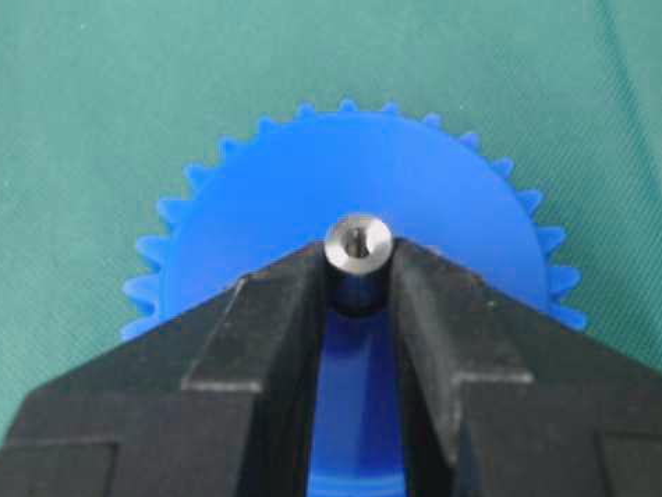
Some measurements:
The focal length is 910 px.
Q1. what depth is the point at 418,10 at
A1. Looks like 23 cm.

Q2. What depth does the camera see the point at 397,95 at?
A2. Somewhere near 22 cm.

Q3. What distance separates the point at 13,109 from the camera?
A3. Maybe 22 cm.

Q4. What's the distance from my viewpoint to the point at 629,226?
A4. 21 cm.

